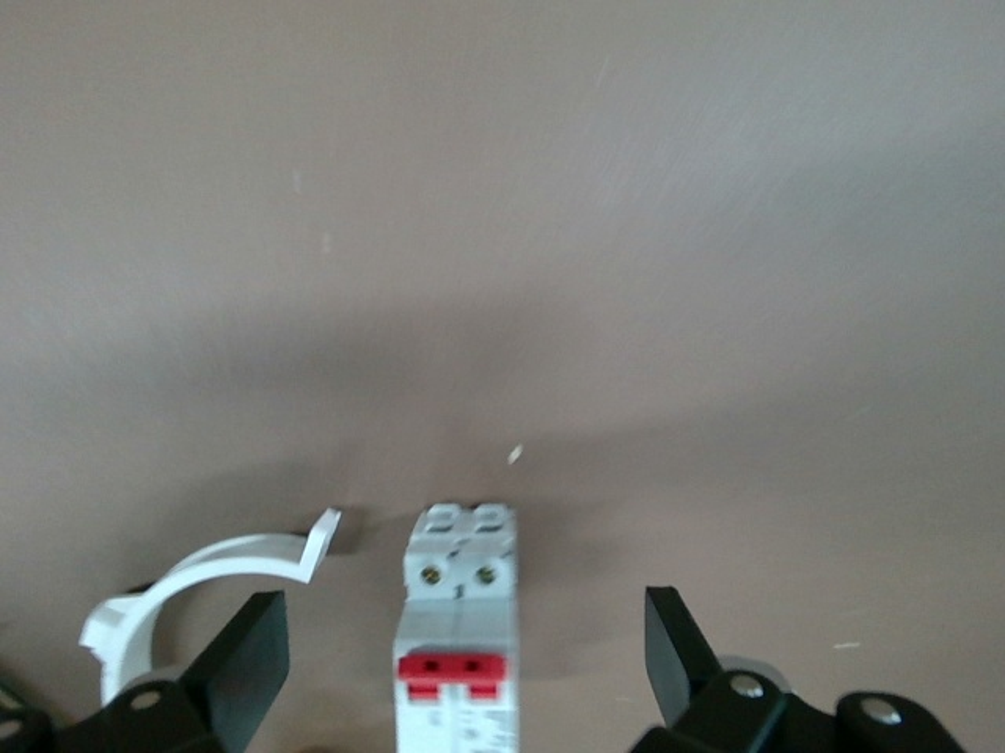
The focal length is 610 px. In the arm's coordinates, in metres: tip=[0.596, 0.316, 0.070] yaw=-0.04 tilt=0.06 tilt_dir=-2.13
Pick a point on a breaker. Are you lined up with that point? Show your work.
Breaker: at (459, 628)
Going straight down, the gripper lands at: (475, 543)
Offset right in the image ~ -0.003 m
Offset up in the image ~ -0.017 m
Image right, in the arm's axes = (cos(yaw), sin(yaw)) = (cos(-0.04), sin(-0.04)) = (0.999, -0.040)
Image up, in the arm's axes = (-sin(yaw), cos(yaw)) = (0.040, 0.999)
Move = offset right * image right + offset up * image up = -0.003 * (0.999, -0.040) + (-0.017) * (0.040, 0.999) = (-0.004, -0.017) m
New position = tip + move = (0.596, 0.316) + (-0.004, -0.017) = (0.592, 0.299) m
Distance to move = sqrt((-0.004)**2 + (-0.017)**2) = 0.017 m
Lined up (within 0.02 m)? 0.017 < 0.02, so yes
